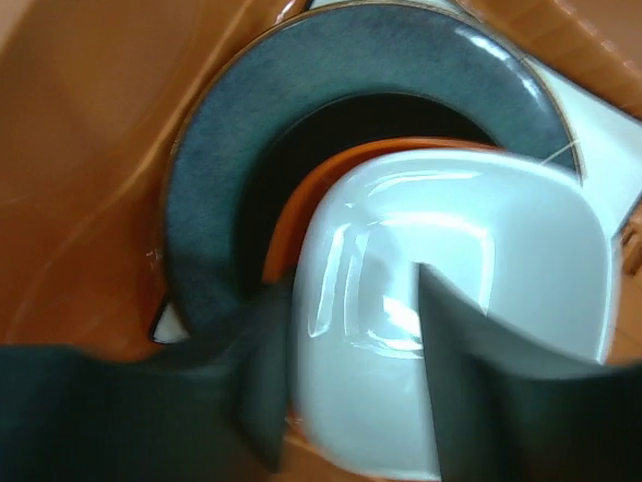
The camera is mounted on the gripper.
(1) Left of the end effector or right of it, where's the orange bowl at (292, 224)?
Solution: Left.
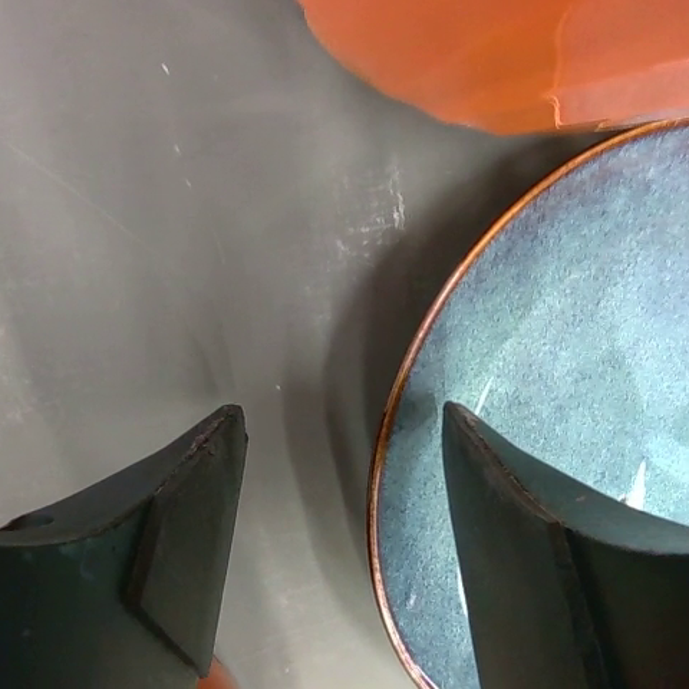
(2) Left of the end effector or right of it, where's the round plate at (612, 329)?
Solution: Right.
